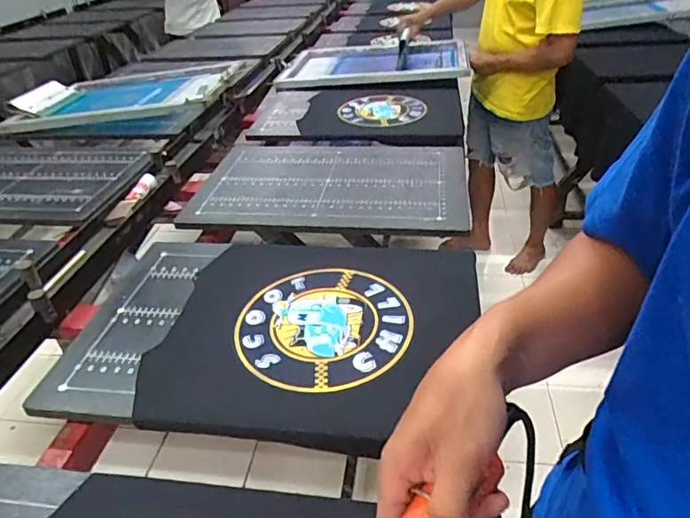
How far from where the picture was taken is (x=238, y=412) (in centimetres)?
65.3

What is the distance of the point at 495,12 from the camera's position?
1.777 meters

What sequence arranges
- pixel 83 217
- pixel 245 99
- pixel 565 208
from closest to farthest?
pixel 83 217 → pixel 245 99 → pixel 565 208

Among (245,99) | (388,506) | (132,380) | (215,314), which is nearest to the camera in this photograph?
(388,506)

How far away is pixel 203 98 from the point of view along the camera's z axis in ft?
5.309

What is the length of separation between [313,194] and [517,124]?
1.193 m

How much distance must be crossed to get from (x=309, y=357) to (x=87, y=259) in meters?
0.526

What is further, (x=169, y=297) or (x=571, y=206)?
(x=571, y=206)

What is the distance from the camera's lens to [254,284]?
2.888 ft

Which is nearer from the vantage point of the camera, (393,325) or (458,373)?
(458,373)

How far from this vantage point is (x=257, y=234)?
1044 millimetres

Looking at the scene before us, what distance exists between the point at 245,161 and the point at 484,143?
1315 mm

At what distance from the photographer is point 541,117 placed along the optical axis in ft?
6.597

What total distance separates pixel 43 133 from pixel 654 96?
74.75 inches

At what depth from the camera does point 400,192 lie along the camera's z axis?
1148mm

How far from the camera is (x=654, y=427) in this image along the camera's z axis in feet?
1.036

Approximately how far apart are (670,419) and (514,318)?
104mm

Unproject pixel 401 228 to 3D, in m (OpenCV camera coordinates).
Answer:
(0.113, -0.061, 1.041)

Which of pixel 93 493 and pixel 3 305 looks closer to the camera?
pixel 93 493

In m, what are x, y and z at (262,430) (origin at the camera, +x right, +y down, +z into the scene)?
(-0.102, 0.212, 0.639)

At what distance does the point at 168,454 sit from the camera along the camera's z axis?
689 millimetres

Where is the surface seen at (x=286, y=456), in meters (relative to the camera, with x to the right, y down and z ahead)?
(-0.071, 0.240, 0.630)

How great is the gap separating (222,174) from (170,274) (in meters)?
0.463
